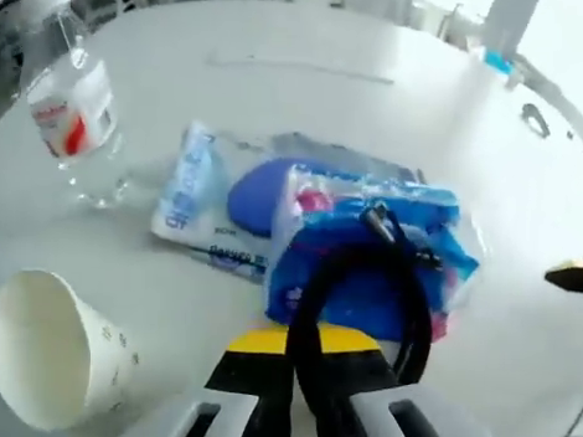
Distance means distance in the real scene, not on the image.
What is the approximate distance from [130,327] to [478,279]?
27.8 cm

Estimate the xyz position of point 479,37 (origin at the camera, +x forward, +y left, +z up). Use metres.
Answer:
(1.067, -1.214, 1.161)

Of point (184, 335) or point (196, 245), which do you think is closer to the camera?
point (184, 335)

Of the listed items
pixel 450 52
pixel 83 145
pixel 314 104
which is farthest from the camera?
pixel 450 52

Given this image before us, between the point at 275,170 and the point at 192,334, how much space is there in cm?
13.5

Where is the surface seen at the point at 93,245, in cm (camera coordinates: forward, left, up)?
(16.0, 15.2, -2.1)

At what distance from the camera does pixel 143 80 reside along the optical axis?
292mm

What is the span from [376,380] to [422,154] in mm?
271

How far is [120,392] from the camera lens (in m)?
0.09

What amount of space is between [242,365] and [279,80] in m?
0.33

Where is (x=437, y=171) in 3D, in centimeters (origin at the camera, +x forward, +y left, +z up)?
(26.0, -16.3, 5.1)

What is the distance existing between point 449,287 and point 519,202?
25.8cm

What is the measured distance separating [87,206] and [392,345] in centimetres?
25.7

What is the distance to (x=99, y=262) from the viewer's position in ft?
0.51

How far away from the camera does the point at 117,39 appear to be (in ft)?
1.32

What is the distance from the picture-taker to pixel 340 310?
0.462ft

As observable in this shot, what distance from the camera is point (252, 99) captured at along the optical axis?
28.1 centimetres

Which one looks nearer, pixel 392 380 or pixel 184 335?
pixel 392 380

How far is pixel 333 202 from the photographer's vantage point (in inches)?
5.56

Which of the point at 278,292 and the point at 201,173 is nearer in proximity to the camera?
the point at 278,292

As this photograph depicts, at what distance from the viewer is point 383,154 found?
0.850ft

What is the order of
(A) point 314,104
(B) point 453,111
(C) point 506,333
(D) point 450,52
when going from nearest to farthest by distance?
(C) point 506,333 → (A) point 314,104 → (B) point 453,111 → (D) point 450,52

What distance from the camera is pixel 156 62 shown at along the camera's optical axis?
32.5cm
